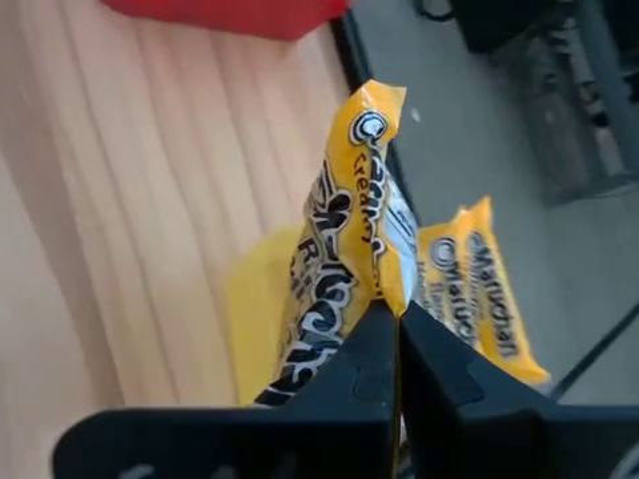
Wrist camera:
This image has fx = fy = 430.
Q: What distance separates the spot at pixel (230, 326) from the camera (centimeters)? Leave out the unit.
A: 29.8
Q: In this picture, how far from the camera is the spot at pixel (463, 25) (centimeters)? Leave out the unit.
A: 214.5
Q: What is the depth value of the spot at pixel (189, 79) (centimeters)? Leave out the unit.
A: 32.0
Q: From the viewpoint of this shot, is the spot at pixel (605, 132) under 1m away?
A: Nope
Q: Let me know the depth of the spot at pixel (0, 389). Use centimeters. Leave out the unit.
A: 22.2
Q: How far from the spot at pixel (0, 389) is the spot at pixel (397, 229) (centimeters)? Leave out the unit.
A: 21.8
